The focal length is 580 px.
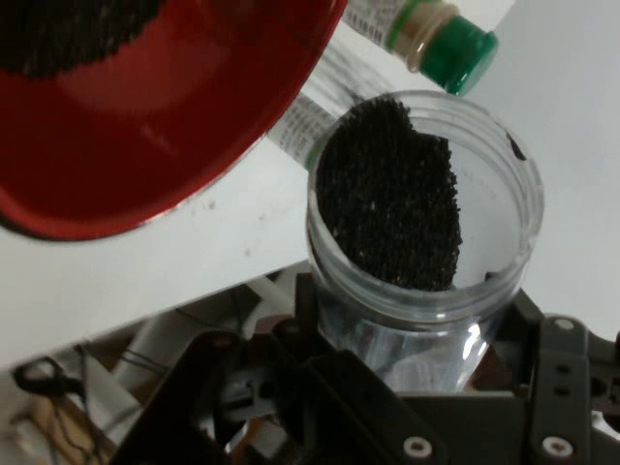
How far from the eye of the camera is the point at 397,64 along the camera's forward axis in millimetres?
504

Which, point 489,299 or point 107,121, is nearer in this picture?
point 489,299

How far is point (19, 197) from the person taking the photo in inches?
6.36

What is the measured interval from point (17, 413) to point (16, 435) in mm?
95

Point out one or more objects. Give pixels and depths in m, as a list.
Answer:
- red bowl (156, 125): 0.229 m
- green-capped bottle (441, 40): 0.282 m

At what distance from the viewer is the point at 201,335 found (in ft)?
0.465

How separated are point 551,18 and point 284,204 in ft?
1.779

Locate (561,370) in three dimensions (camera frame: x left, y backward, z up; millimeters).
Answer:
(-51, -121, -28)

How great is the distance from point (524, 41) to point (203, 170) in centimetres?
74.8

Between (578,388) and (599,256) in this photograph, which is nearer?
(578,388)

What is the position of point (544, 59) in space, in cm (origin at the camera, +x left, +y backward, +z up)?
(-33.3, -84.1, 24.5)

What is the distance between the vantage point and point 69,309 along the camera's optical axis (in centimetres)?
33.9

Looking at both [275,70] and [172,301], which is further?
[172,301]

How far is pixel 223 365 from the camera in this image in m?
0.130

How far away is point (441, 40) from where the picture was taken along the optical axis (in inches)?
11.09

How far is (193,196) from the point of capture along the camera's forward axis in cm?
23.4

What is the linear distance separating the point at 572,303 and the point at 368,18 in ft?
2.527

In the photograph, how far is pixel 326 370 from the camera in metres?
0.116
